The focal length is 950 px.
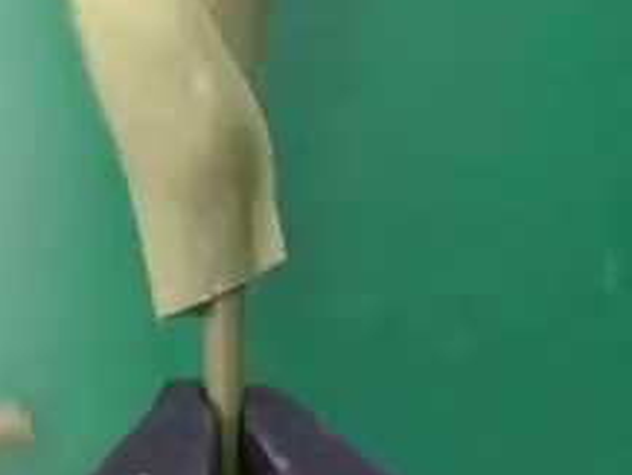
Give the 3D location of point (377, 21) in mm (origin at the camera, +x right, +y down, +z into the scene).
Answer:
(10, -38, 173)

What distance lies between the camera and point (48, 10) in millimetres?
157

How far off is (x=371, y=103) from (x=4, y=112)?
6.4 cm

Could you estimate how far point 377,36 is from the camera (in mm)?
173

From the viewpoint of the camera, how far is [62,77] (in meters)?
0.16

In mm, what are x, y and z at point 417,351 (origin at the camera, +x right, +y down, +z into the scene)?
(17, 20, 170)

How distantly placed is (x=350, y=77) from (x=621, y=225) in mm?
56

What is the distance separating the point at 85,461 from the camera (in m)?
0.15

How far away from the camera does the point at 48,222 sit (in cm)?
15.4

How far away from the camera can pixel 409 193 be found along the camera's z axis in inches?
6.78

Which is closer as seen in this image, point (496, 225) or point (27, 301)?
point (27, 301)

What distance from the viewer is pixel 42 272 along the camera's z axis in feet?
0.50

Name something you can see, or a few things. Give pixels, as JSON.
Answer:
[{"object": "pale green leaf", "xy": [187, 173]}]

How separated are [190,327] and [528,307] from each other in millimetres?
61

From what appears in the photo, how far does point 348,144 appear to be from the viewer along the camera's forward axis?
0.17 m
